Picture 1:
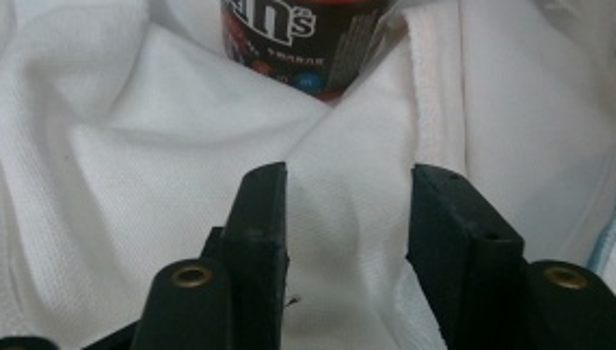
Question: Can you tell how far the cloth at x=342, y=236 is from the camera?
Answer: ~12.1 cm

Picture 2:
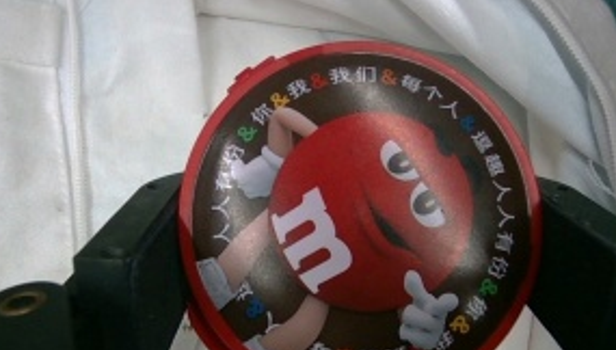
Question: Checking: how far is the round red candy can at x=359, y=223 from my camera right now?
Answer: ~7.9 cm

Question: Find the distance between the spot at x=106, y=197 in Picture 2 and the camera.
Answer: ~17.4 cm

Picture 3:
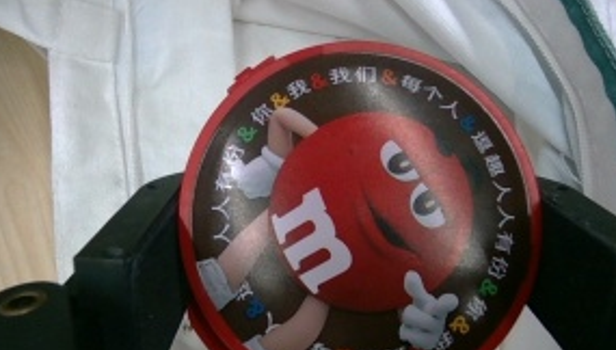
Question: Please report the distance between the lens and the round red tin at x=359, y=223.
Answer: ~7.8 cm

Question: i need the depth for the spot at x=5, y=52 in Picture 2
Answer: ~17.0 cm

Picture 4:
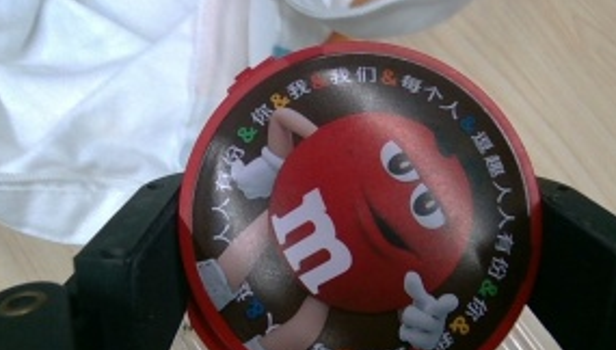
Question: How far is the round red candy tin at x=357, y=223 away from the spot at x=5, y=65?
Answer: ~21.5 cm

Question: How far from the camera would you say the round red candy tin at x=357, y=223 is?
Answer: ~7.7 cm

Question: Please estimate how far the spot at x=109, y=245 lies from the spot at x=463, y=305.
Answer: ~5.6 cm

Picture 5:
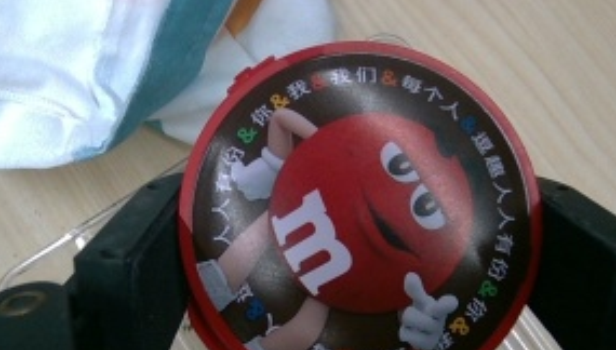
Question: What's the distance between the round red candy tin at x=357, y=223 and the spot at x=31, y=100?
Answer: ~15.5 cm

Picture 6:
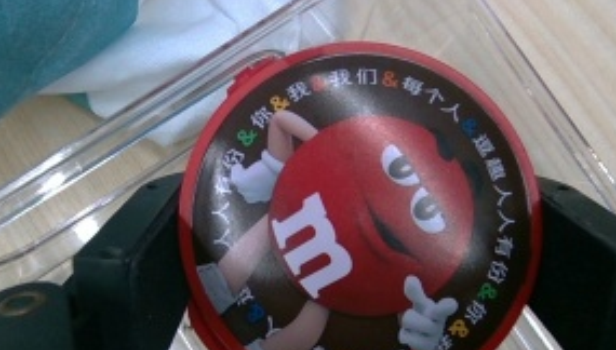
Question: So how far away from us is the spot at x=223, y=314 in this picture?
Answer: ~7.7 cm

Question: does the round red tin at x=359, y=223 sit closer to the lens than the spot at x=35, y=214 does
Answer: yes

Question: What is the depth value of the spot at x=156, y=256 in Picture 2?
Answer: ~7.2 cm

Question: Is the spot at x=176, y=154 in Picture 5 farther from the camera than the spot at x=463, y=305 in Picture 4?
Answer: yes

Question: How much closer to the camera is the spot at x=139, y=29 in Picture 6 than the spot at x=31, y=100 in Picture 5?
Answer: 3.3 cm

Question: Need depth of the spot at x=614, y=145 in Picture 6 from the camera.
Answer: ~16.9 cm

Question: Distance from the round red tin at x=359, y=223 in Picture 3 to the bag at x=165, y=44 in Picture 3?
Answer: ~17.7 cm

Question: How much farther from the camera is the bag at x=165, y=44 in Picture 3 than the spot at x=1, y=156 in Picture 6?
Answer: 5.9 cm

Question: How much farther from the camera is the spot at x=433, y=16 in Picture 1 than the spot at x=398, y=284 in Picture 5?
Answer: 7.8 cm

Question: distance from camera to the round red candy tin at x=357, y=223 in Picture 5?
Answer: ~7.8 cm

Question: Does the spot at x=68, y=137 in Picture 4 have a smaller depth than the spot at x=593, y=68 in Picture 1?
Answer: no

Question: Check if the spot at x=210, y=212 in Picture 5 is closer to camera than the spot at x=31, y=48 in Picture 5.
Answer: yes

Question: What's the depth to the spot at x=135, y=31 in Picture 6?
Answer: ~14.4 cm

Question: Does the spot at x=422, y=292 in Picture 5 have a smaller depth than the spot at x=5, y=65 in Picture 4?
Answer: yes

